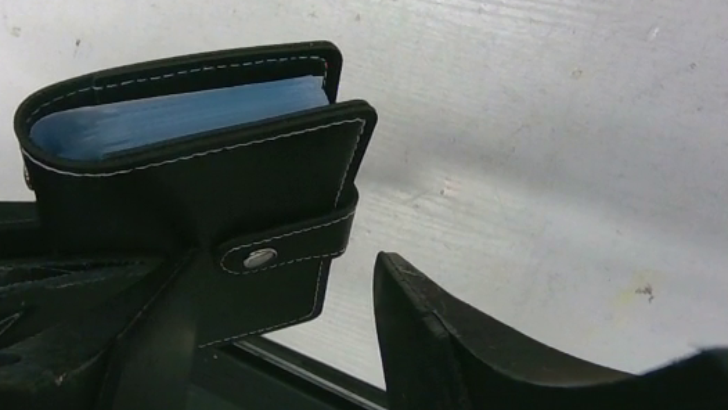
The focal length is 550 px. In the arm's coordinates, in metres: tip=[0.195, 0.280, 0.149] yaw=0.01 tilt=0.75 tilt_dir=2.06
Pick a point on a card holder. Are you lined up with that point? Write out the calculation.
Card holder: pixel (255, 193)
Where the gripper would land if lowered vertically: (296, 251)
Error right in the image ~ -0.002 m
Error up in the image ~ 0.021 m
Image right, in the arm's axes = (cos(yaw), sin(yaw)) = (cos(0.01), sin(0.01)) = (1.000, 0.010)
Image up, in the arm's axes = (-sin(yaw), cos(yaw)) = (-0.010, 1.000)
Move = error right * image right + error up * image up = -0.002 * (1.000, 0.010) + 0.021 * (-0.010, 1.000) = (-0.002, 0.021) m
Target = tip + move = (0.195, 0.280) + (-0.002, 0.021) = (0.193, 0.301) m
Distance to move = sqrt((-0.002)**2 + 0.021**2) = 0.021 m
Lined up (within 0.02 m)? 0.021 >= 0.02, so no
